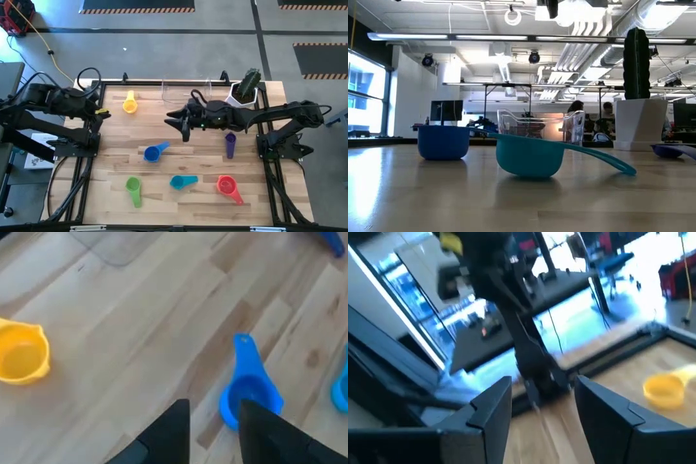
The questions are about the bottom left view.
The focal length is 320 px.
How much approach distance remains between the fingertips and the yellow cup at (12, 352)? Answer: 27.4cm
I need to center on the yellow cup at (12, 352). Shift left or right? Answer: Left
